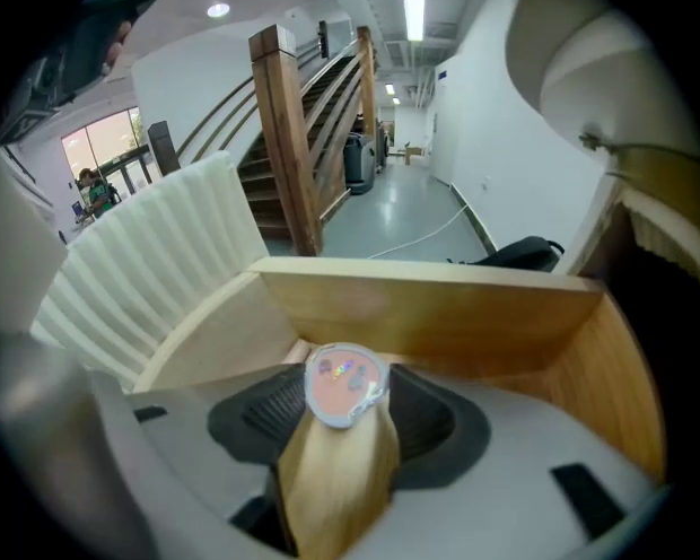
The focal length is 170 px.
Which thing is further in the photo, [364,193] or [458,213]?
[364,193]

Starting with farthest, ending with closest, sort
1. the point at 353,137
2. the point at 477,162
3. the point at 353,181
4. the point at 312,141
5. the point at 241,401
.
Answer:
the point at 353,181, the point at 353,137, the point at 477,162, the point at 312,141, the point at 241,401

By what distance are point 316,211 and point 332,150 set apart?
797 mm

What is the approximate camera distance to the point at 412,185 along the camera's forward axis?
2326 millimetres

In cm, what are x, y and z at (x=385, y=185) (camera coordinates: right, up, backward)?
(52.9, 140.4, -231.9)

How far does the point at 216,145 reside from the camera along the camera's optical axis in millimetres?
1288

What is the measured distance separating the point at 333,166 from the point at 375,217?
0.630 meters

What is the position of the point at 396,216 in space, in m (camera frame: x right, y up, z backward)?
(0.448, 0.611, -1.541)

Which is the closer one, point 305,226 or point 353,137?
point 305,226

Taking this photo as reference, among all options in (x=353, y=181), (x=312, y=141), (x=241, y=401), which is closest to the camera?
(x=241, y=401)

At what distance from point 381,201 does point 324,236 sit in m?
0.938

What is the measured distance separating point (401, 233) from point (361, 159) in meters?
1.163

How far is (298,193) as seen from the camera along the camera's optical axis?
2.747 ft

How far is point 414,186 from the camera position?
227.4 cm

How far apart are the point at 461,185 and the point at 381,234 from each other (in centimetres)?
145.5

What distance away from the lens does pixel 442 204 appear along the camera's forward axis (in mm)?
1746

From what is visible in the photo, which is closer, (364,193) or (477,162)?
(477,162)

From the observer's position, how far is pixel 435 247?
114.7 cm

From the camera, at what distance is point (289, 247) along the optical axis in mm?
1227

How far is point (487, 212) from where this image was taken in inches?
43.33

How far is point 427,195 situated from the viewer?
1963 mm

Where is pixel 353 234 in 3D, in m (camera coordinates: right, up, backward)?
(0.032, 0.368, -1.341)

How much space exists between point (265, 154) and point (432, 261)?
2123 millimetres
